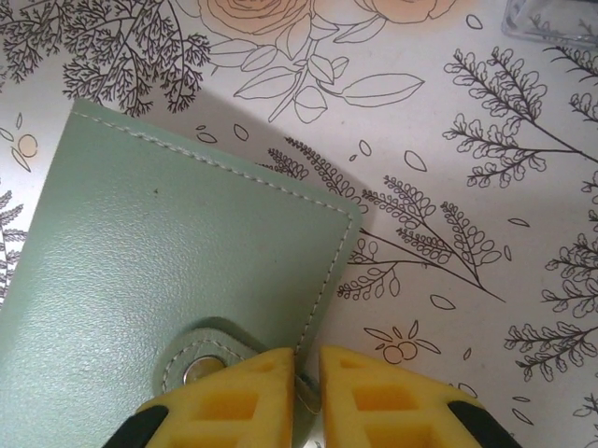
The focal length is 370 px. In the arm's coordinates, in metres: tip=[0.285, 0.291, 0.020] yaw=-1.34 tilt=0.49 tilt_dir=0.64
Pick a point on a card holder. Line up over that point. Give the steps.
Card holder: at (164, 238)
Spot straight below the gripper: (306, 362)
Gap right in the image ≈ -0.032 m
Gap up in the image ≈ 0.033 m
Image right, in the arm's axes = (cos(yaw), sin(yaw)) = (cos(-1.34), sin(-1.34)) = (0.229, -0.973)
Image up, in the arm's axes = (-sin(yaw), cos(yaw)) = (0.973, 0.229)
Move = gap right × image right + gap up × image up = -0.032 × (0.229, -0.973) + 0.033 × (0.973, 0.229) = (0.025, 0.039) m
New position = tip + move = (0.285, 0.291) + (0.025, 0.039) = (0.310, 0.330) m
Distance to move = √(0.025² + 0.039²) = 0.046 m
Lined up already (within 0.02 m)? 0.046 ≥ 0.02, so no
